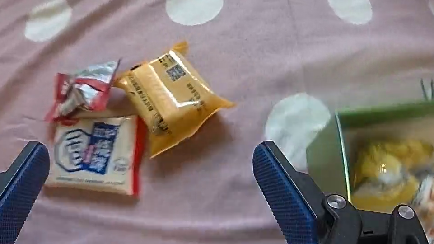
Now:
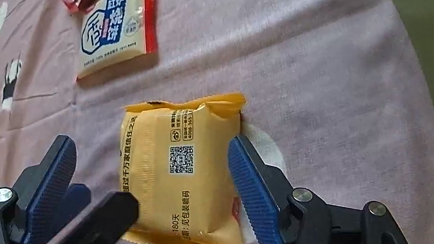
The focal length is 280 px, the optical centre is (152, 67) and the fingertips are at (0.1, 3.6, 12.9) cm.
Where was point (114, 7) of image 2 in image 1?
[101, 137]
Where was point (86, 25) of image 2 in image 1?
[63, 137]
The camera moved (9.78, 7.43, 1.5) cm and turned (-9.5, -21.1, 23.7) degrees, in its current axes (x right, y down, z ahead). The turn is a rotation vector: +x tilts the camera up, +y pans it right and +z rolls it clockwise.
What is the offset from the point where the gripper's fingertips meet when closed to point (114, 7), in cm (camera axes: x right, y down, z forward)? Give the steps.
Match in image 1: (101, 137)
Lens distortion: small
With the camera's turn undone = (101, 137) rotated by (9.5, 21.1, -23.7) degrees = (225, 84)
Shift in x = 225 - 114 = 111 px
Pixels from centre = 225 - 152 = 73 px
Depth = (focal length · move right - pixels from centre · move ahead) / shift = (280 · 9.78 - 73 · 1.5) / 111 = (2738.4 - 109.5) / 111 = 2628.9 / 111 = 23.7 cm
Right of the camera = (x - centre x) · depth / focal length = (114 - 152) · 23.7 / 280 = -3.2 cm
Down from the camera = (y - centre y) · depth / focal length = (7 - 67) · 23.7 / 280 = -5.1 cm
Offset = (right, down, depth) - fingertips = (-3.2, -5.1, 23.7) - (0.1, 3.6, 12.9) = (-3.3, -8.7, 10.8) cm
Is that point where the fingertips would close? no
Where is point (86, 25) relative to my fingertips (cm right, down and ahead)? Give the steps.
Match in image 1: (63, 137)
Lens distortion: small
With the camera's turn undone = (63, 137) rotated by (9.5, 21.1, -23.7) degrees = (191, 96)
Shift in x = 191 - 86 = 105 px
Pixels from centre = 191 - 152 = 39 px
Depth = (focal length · move right - pixels from centre · move ahead) / shift = (280 · 9.78 - 39 · 1.5) / 105 = (2738.4 - 58.5) / 105 = 2679.9 / 105 = 25.5 cm
Right of the camera ≈ -6.2 cm
Down from the camera ≈ -3.9 cm
Offset = (right, down, depth) - fingertips = (-6.2, -3.9, 25.5) - (0.1, 3.6, 12.9) = (-6.3, -7.5, 12.6) cm
Is that point where the fingertips would close? no
